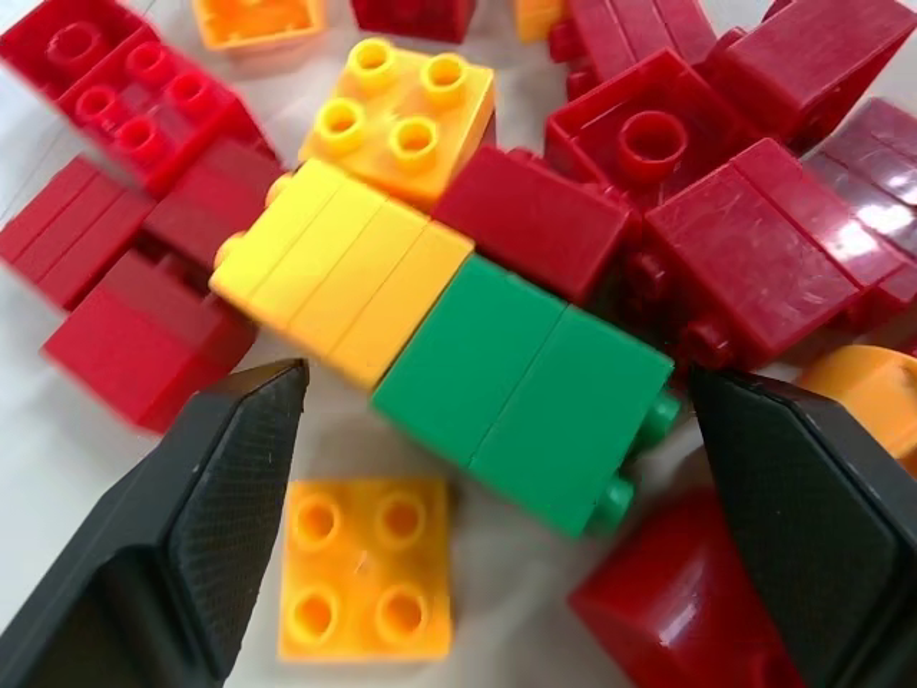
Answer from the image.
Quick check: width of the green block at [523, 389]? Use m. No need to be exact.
0.02 meters.

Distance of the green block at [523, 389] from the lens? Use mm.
89 millimeters.

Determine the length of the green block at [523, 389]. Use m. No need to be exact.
0.03 meters.

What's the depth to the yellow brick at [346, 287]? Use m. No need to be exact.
0.10 meters.

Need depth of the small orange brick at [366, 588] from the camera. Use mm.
95 millimeters.

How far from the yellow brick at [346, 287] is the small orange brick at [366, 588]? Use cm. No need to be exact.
5 centimeters.

